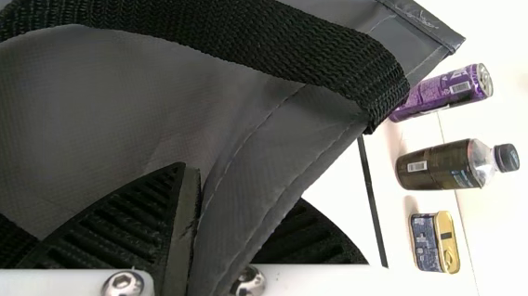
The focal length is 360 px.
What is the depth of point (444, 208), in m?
0.69
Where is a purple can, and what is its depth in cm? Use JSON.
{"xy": [434, 94], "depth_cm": 56.8}
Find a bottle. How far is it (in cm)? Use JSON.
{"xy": [441, 167], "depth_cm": 56.1}
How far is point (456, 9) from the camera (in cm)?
65.7
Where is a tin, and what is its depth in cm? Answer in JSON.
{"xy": [427, 241], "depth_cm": 58.7}
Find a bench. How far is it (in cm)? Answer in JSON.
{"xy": [338, 190], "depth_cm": 51.6}
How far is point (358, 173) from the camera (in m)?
0.55
